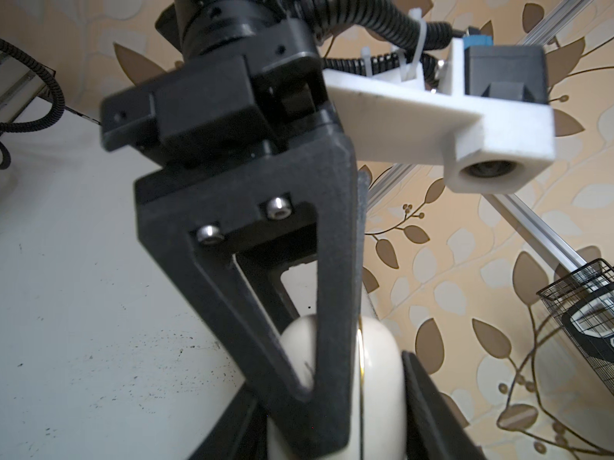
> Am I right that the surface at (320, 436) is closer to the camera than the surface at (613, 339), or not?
Yep.
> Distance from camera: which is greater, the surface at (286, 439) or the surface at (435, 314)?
The surface at (435, 314).
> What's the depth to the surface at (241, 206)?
0.078 metres.
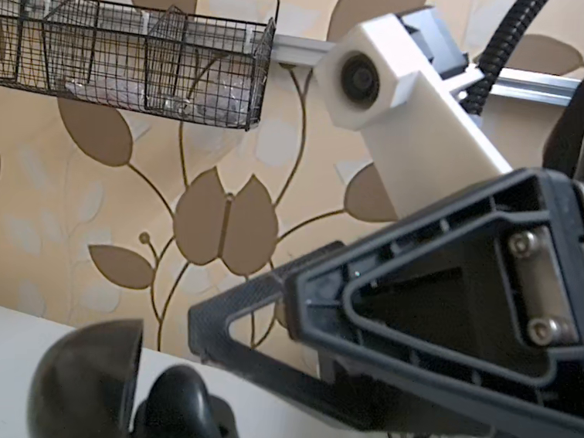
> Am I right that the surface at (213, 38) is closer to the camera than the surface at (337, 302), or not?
Nope.
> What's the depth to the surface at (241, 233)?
0.736 metres.
